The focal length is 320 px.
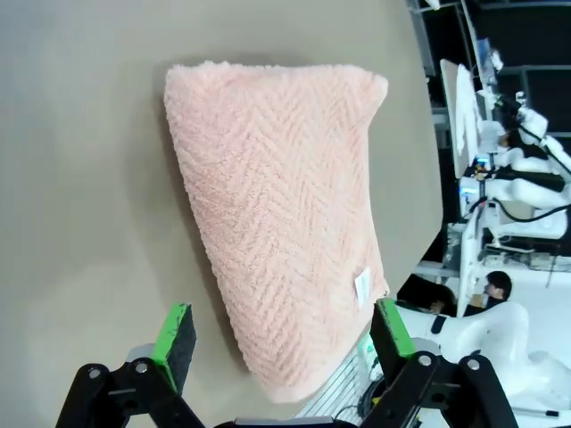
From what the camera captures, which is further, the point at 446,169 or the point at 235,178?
the point at 446,169

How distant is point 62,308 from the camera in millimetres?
159

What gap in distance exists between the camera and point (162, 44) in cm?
20.3

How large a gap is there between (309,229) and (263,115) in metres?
0.093

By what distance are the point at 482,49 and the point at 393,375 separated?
419.7 centimetres

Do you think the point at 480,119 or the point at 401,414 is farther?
the point at 480,119

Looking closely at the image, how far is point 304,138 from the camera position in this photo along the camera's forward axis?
0.238 m

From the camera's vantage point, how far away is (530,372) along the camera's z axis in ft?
1.637

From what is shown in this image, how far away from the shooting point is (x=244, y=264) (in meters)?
0.217

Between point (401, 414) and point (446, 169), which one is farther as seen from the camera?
point (446, 169)

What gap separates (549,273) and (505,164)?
8.653ft

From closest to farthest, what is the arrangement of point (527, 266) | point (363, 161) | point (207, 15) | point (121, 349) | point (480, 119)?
point (121, 349)
point (207, 15)
point (363, 161)
point (480, 119)
point (527, 266)

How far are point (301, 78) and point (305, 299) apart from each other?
0.546 ft

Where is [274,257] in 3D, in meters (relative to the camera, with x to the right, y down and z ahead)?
(-0.007, 0.026, 0.225)

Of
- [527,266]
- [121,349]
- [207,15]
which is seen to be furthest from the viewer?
[527,266]

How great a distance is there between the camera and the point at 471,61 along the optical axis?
121.88 inches

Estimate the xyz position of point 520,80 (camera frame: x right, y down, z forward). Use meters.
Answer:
(3.124, -1.841, 3.174)

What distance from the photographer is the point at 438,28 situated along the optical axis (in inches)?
124.71

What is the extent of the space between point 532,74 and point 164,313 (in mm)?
4789

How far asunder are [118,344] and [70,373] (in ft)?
0.133

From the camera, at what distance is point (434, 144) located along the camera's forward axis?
2.332 feet

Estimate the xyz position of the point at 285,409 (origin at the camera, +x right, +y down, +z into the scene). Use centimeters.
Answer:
(0.2, 21.3, 32.0)

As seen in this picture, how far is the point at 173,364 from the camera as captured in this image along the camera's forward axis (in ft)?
0.346
